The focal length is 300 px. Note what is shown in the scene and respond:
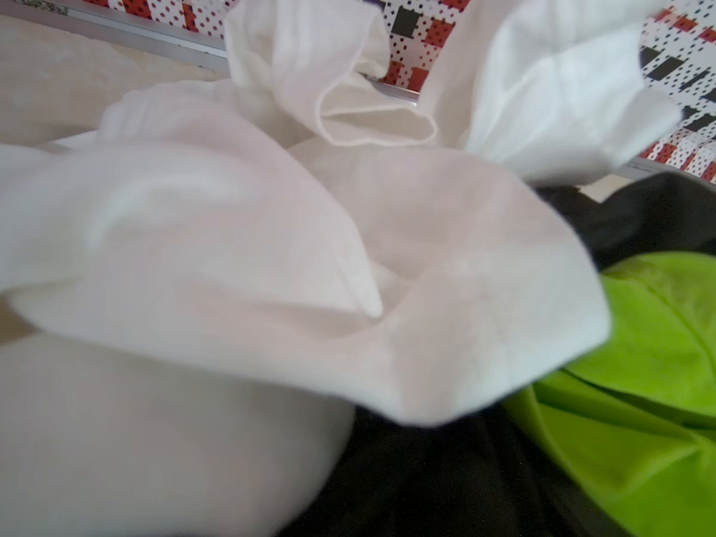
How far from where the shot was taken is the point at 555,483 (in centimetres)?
6.4

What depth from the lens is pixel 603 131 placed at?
105mm

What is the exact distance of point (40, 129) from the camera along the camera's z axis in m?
0.196

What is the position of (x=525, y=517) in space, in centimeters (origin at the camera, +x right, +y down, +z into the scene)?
(3.2, 4.4, 5.6)

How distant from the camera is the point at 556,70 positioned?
0.098m

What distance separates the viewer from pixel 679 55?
0.864ft

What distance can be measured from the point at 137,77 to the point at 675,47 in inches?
17.72

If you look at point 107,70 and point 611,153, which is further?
point 107,70

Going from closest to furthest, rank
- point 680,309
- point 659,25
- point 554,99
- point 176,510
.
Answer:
point 176,510
point 680,309
point 554,99
point 659,25

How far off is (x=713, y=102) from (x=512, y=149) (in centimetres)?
40.1

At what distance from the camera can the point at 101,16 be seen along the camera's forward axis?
0.252 m

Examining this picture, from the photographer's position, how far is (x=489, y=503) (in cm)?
5.3

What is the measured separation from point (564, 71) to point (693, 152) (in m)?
0.449

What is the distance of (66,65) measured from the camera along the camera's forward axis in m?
0.212

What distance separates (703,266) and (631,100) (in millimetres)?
60

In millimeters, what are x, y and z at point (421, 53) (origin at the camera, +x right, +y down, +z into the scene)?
(61, -191, 282)

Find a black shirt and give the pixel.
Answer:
[444,474]

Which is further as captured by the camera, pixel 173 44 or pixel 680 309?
pixel 173 44
